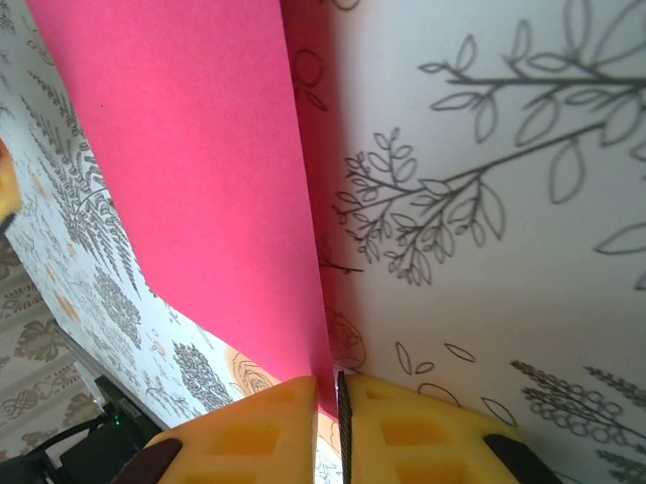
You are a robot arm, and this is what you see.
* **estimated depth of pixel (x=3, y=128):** 22 centimeters
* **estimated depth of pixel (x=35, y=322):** 58 centimeters
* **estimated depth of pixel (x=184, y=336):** 17 centimeters
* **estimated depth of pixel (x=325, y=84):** 6 centimeters
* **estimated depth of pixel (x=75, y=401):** 62 centimeters
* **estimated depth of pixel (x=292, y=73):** 6 centimeters
